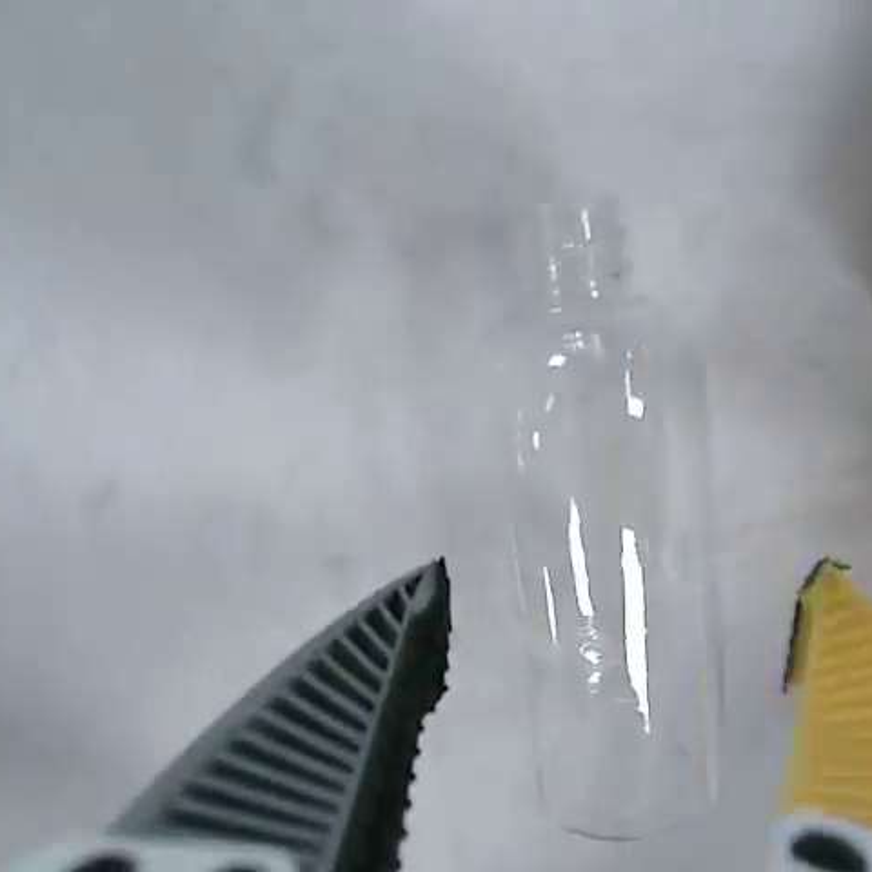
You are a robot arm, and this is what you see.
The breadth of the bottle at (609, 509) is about 4.5 cm.
